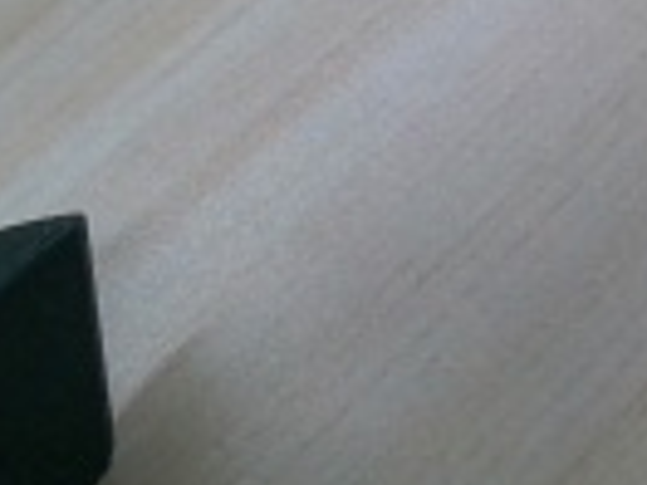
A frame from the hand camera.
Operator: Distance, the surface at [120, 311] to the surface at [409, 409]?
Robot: about 3.0 cm
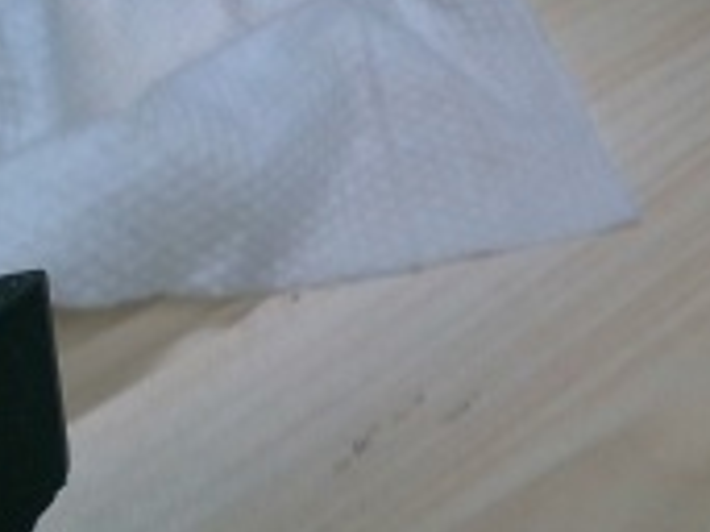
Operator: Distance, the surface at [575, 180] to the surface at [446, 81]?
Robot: about 3.6 cm
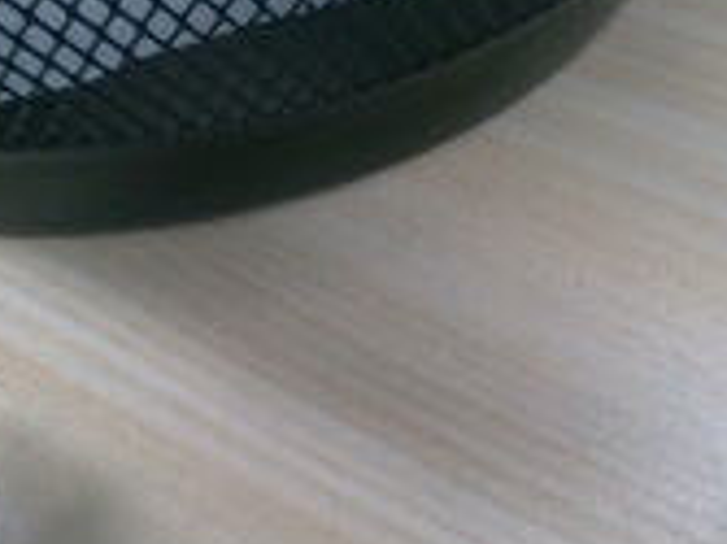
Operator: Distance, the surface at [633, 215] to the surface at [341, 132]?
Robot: about 4.7 cm
